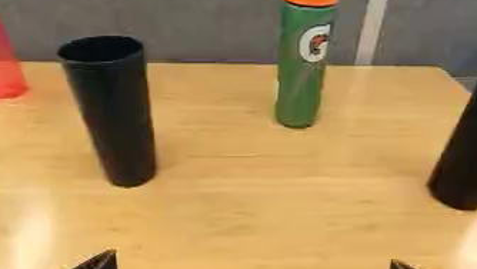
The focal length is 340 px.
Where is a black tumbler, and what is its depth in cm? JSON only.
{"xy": [103, 66], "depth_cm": 32.6}
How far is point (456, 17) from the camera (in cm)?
76.3
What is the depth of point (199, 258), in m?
0.366
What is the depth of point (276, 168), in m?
0.490
